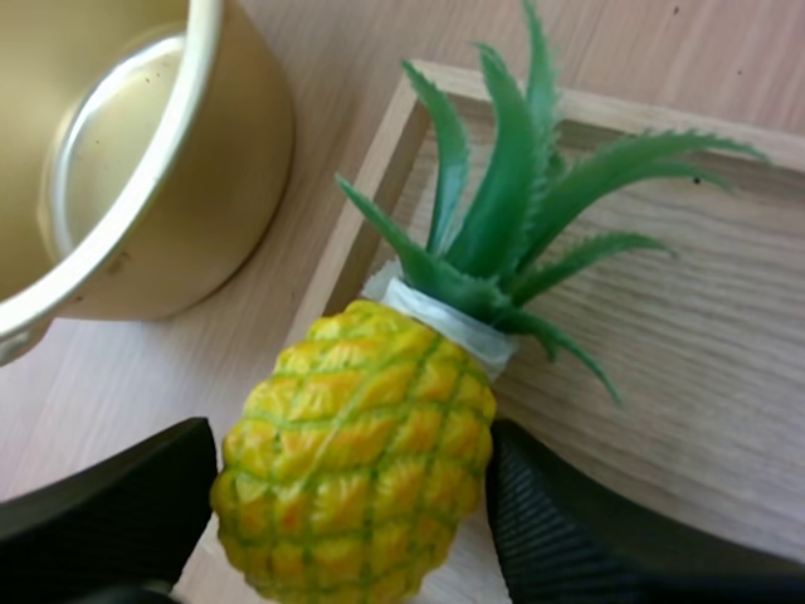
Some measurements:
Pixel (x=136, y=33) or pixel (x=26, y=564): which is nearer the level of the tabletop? Pixel (x=136, y=33)
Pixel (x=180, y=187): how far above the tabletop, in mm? Approx. 54mm
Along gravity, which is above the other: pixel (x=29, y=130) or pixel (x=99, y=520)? Pixel (x=99, y=520)
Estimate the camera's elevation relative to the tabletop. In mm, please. Approx. 148mm
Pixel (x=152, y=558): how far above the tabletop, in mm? Approx. 76mm
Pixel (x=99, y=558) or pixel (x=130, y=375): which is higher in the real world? Pixel (x=99, y=558)
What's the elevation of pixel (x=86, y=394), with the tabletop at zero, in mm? Approx. 0mm
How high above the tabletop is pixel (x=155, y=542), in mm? Approx. 75mm
